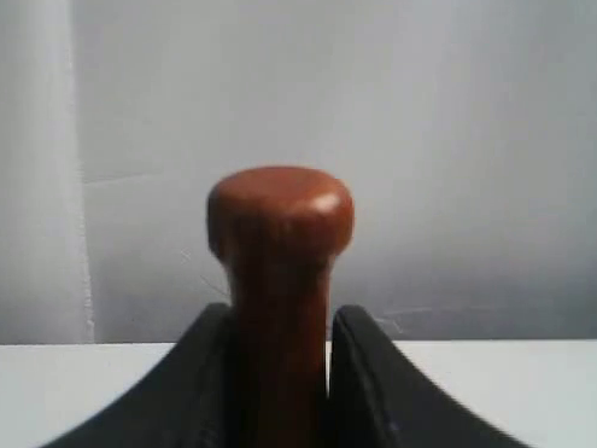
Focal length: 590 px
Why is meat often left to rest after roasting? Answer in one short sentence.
Resting helps the meat keep more of its juices when it is cut.
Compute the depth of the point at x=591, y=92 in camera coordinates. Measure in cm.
63.5 centimeters.
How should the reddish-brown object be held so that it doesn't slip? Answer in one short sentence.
Hold it firmly around the narrower part below its wide, rounded top.
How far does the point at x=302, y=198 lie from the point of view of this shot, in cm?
9.7 centimeters.
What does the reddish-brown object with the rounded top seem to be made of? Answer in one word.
Wood
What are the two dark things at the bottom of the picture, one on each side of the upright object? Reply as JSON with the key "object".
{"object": "gripper fingers"}
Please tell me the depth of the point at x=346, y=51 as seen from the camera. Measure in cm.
59.9 centimeters.
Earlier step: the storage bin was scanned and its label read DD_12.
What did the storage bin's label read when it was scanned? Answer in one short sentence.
The storage bin's label read DD_12.
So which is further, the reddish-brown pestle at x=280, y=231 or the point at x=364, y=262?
The point at x=364, y=262.
